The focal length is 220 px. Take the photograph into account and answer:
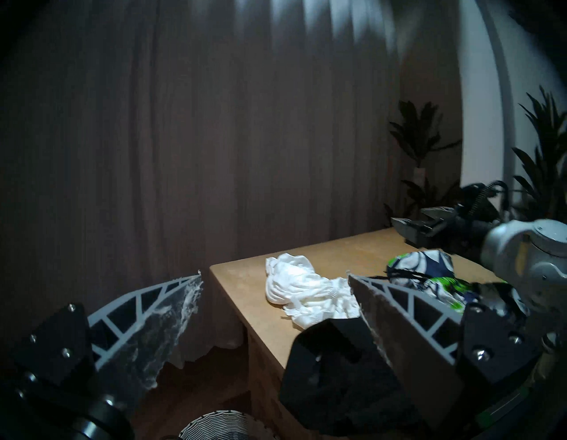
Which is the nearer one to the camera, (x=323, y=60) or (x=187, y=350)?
(x=187, y=350)

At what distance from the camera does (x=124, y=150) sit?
32.44 inches

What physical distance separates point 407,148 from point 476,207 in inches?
57.48

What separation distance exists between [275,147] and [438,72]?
60.84 inches

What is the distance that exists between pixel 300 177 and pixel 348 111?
584 millimetres

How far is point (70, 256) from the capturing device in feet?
2.542

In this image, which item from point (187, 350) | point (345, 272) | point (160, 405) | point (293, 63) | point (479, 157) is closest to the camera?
point (345, 272)

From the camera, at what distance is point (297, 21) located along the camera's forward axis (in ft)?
3.770

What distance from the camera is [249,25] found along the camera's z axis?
103.2 cm

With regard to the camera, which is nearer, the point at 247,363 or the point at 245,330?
the point at 247,363

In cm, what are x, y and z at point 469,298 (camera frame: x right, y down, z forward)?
(25.8, 10.8, 24.8)

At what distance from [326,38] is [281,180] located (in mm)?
993

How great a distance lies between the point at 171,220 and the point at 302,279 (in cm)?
79.9

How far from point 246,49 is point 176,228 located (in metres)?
1.008

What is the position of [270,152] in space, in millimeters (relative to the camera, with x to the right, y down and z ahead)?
(-54, -375, 1213)

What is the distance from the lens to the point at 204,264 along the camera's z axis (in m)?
1.107

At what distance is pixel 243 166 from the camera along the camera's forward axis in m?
1.150

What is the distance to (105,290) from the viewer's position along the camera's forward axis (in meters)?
0.875

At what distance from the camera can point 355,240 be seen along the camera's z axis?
0.811 m

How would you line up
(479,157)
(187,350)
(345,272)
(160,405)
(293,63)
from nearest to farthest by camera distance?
1. (345,272)
2. (160,405)
3. (479,157)
4. (187,350)
5. (293,63)

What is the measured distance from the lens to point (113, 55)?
2.388 feet

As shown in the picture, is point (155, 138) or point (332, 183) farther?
point (332, 183)

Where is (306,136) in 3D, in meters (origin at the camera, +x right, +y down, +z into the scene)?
(0.162, -0.502, 1.287)
